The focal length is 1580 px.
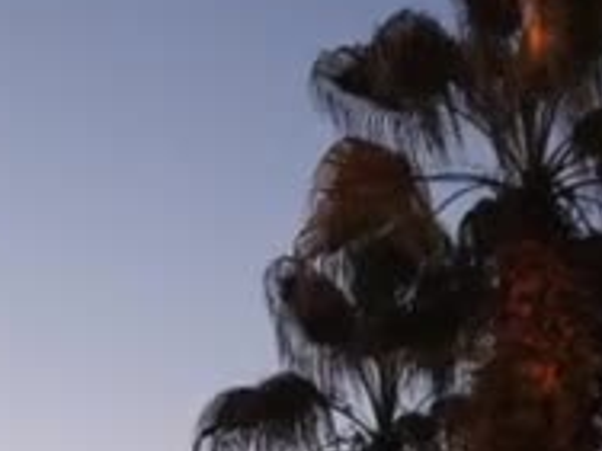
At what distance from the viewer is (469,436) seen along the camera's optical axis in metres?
14.2

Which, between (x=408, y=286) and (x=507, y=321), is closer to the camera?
(x=507, y=321)

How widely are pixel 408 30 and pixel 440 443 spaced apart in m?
5.95

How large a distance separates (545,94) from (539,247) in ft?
5.61

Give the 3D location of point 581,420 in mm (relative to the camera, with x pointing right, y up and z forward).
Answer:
(2414, -1678, 13709)

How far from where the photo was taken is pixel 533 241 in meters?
15.4

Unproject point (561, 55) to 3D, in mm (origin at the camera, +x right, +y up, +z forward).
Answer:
(2036, 1323, 12281)

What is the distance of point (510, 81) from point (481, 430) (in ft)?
13.7

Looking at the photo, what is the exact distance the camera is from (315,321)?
2112cm

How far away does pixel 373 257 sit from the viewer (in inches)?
671

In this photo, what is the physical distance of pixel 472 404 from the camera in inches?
568

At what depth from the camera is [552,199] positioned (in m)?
16.4

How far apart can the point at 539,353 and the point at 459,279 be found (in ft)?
10.6

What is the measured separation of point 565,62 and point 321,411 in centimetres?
975

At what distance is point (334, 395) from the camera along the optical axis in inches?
837

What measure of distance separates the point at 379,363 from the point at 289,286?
1762mm

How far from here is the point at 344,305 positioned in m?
21.0

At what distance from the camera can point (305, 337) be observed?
21.3m

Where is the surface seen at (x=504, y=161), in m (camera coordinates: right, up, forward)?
(2.14, 0.68, 16.64)
